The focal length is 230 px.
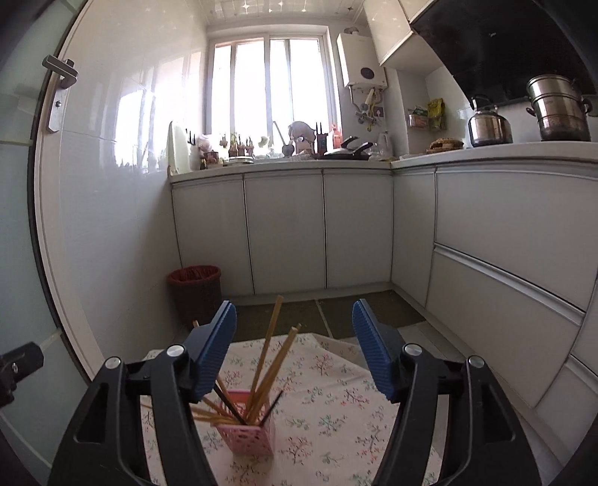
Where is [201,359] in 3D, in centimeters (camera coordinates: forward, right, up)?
(7.4, -3.5, -4.2)

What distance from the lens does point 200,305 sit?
945 mm

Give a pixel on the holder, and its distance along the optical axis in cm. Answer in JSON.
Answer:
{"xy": [249, 439], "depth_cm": 23.0}

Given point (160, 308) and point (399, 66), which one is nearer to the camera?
point (160, 308)

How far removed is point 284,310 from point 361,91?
66.67 inches

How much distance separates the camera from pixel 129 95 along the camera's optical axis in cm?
57.0

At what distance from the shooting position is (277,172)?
1102 millimetres

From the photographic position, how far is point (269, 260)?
47.47 inches

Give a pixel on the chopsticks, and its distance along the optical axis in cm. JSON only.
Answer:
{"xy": [274, 369], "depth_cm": 27.5}

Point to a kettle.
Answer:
(490,123)

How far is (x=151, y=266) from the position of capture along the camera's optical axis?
2.774 ft

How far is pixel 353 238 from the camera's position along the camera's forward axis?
1.216 meters

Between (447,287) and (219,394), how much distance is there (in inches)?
34.66

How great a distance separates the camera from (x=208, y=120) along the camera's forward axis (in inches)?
61.90

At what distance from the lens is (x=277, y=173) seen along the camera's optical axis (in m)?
1.102

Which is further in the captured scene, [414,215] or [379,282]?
[379,282]

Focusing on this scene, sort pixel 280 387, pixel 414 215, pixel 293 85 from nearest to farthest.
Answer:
pixel 280 387, pixel 414 215, pixel 293 85

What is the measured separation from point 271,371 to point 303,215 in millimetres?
950

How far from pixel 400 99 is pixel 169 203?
1648 mm

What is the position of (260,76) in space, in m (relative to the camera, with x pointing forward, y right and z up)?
(1.537, -0.292, 1.444)
